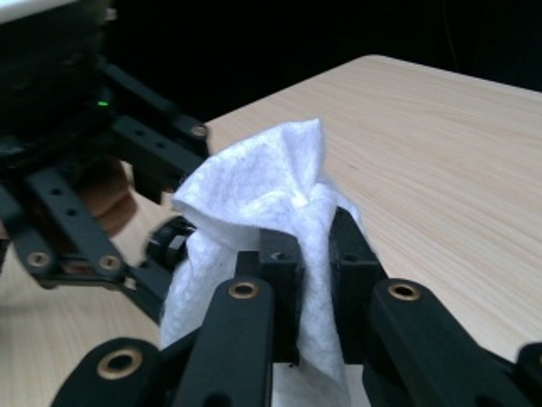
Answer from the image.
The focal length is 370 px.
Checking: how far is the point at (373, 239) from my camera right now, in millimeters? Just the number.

297

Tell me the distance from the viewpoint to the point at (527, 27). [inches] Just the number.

50.3

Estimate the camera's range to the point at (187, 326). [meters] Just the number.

0.091

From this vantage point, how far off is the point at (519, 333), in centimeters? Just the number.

22.1

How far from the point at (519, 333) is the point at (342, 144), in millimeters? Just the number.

250

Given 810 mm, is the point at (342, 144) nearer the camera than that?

yes

